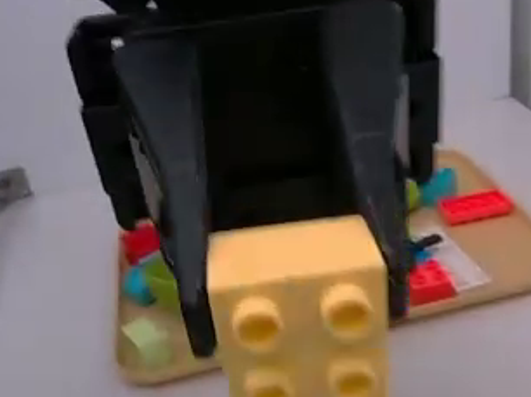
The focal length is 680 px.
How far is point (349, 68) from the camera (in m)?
0.152
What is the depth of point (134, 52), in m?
0.156
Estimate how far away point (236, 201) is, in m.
0.190
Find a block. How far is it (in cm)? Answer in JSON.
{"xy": [299, 297], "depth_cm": 11.6}
